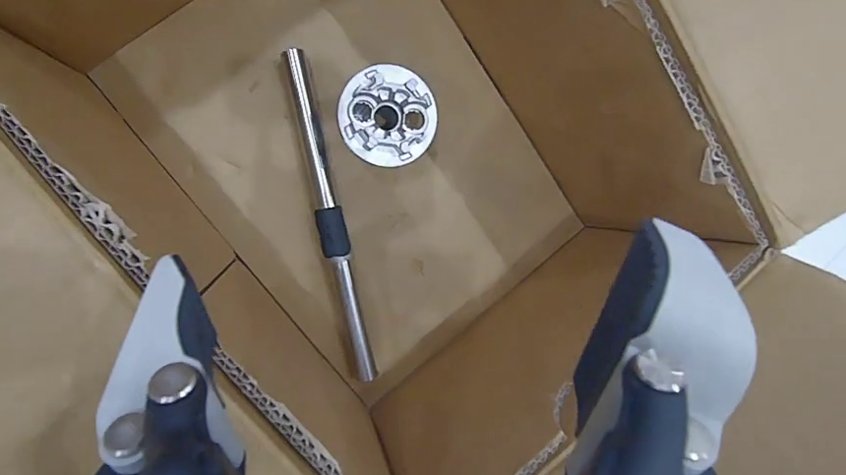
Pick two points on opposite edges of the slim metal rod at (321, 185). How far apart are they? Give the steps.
Physical span ≈ 22.5 cm
Opposite edges: (289, 50), (368, 381)
Span in the image = sqrt((368 - 289)^2 + (381 - 50)^2) = 340 px
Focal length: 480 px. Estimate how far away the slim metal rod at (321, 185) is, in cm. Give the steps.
Distance from the camera = focal length * physical span / span in the image = 480 * 22.5 / 340 = 31.8 cm
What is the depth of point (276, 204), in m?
0.313
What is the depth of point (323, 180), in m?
0.312
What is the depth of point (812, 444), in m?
0.168
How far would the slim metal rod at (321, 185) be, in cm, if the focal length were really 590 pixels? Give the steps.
Distance from the camera = focal length * physical span / span in the image = 590 * 22.5 / 340 = 39.0 cm
